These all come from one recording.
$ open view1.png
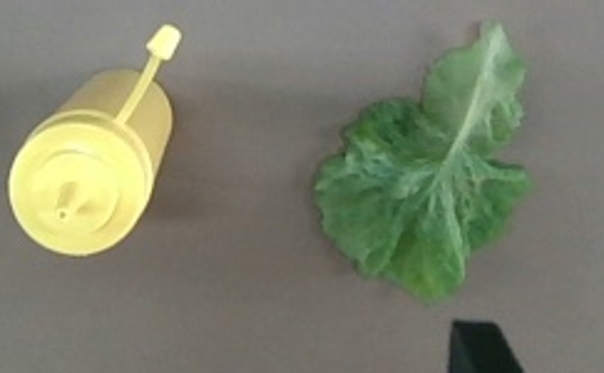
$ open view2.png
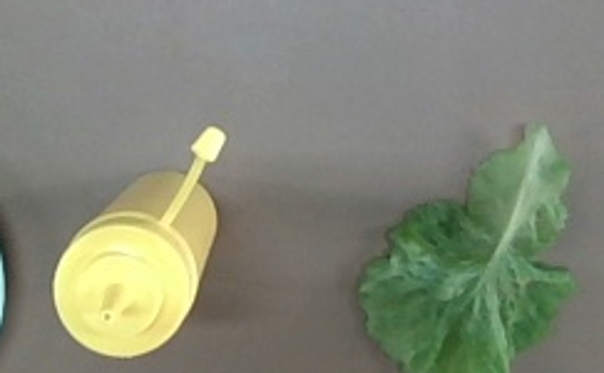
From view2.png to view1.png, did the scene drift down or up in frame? up
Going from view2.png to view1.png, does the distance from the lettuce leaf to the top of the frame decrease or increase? decrease
